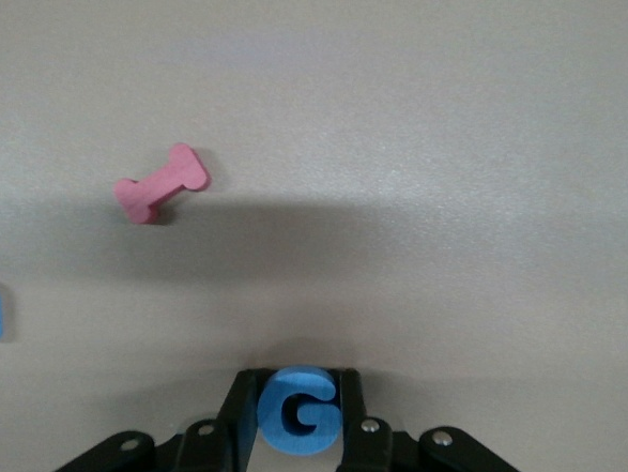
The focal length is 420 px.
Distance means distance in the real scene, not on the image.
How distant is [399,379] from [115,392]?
0.108 metres

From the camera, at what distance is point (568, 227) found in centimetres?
15.3

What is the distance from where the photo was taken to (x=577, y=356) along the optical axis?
0.155m

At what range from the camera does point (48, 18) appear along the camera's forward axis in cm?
15.1

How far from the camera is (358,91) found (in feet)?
0.498

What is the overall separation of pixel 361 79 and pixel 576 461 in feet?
0.555

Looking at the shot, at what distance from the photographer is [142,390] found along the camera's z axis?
0.516 ft

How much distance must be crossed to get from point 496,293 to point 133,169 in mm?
144

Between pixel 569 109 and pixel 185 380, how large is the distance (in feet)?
0.579

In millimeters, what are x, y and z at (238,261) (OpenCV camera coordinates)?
(-28, 10, 155)

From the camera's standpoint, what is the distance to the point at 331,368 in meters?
0.157

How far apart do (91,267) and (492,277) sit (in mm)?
151

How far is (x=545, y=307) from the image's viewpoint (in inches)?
6.08

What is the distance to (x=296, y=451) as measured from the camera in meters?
0.144

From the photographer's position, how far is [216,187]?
0.154 metres

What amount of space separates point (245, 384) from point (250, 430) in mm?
16

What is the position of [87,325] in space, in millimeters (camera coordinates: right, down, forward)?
(-85, 34, 156)

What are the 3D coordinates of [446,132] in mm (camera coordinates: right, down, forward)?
(49, -38, 152)
